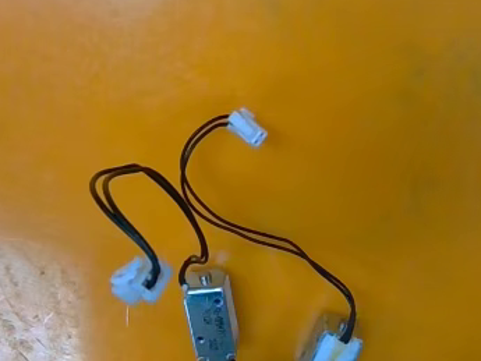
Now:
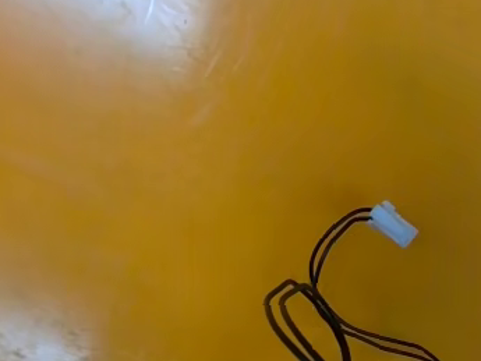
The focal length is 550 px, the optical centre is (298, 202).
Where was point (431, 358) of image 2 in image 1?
[296, 250]
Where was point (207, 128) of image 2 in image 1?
[85, 40]
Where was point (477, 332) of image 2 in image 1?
[333, 227]
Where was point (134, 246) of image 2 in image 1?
[28, 144]
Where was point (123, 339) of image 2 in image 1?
[24, 227]
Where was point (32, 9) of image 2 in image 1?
out of view
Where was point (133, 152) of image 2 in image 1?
[21, 60]
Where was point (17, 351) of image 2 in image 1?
out of view
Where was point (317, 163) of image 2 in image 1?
[184, 73]
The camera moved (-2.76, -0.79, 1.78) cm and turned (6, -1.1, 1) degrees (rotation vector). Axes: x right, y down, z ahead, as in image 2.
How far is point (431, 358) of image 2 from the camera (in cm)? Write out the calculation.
Match in image 1: (296, 250)
Lens distortion: small
Corrected for the turn = (296, 250) rotated by (-6, 1.1, -1) degrees = (308, 309)
Parallax in x = 308 − 431 = -123 px
Pixels from centre = 308 − 298 = 10 px
Depth = (focal length × move right − pixels from centre × move ahead) ÷ parallax = (550 × (-2.76) − 10 × 1.78) ÷ (-123) = (-1518 − 17.8) ÷ (-123) = -1535.8 ÷ (-123) = 12.5 cm
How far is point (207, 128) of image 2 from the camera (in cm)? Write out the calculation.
Match in image 1: (85, 40)
Lens distortion: small
Corrected for the turn = (85, 40) rotated by (-6, 1.1, -1) degrees = (100, 105)
Parallax in x = 100 − 207 = -107 px
Pixels from centre = 100 − 298 = -198 px
Depth = (focal length × move right − pixels from centre × move ahead) ÷ parallax = (550 × (-2.76) − (-198) × 1.78) ÷ (-107) = (-1518 − (-352.44)) ÷ (-107) = -1165.56 ÷ (-107) = 10.9 cm
